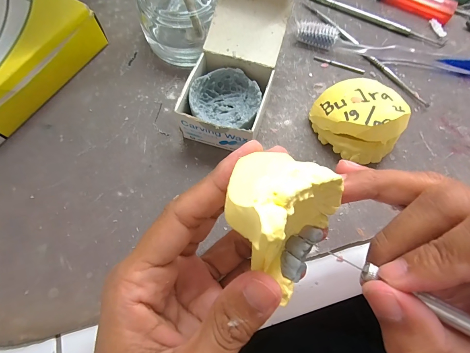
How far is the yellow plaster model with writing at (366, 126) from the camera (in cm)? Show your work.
Opposite edges: (321, 94), (394, 147)
Real span ≈ 6.5 cm
Span in the image = √((394 − 321)² + (147 − 94)²) = 90 px
Focal length ≈ 260 px
Distance from the camera = focal length × real span / span in the image = 260 × 6.5 / 90 = 18.8 cm
